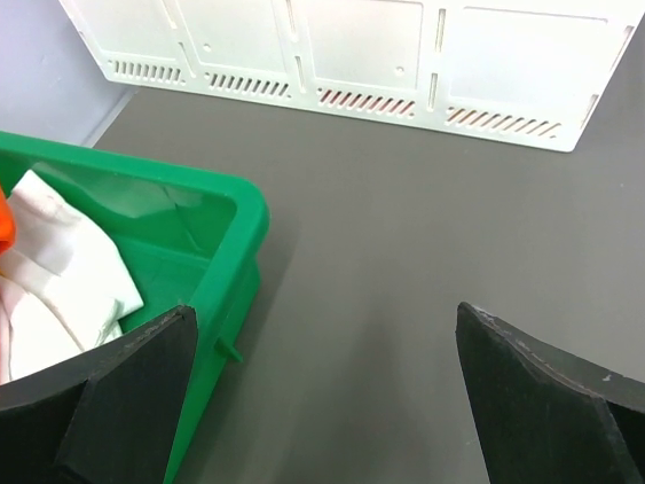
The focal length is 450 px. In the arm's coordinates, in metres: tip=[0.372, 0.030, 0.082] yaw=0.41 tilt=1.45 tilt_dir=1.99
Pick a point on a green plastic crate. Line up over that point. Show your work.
Green plastic crate: at (189, 227)
Going straight down, the gripper lands at: (337, 379)
Gap right in the picture ≈ -0.069 m
Gap up in the picture ≈ 0.066 m
Picture right, in the arm's axes = (cos(yaw), sin(yaw)) = (cos(0.41), sin(0.41)) = (0.917, 0.399)
Picture up, in the arm's axes = (-sin(yaw), cos(yaw)) = (-0.399, 0.917)
Move = gap right · picture right + gap up · picture up = -0.069 · (0.917, 0.399) + 0.066 · (-0.399, 0.917) = (-0.090, 0.033) m
New position = tip + move = (0.372, 0.030) + (-0.090, 0.033) = (0.282, 0.063) m
Length of the move = √((-0.090)² + 0.033²) = 0.096 m
Lined up before the move (within 0.02 m)? 0.096 ≥ 0.02, so no
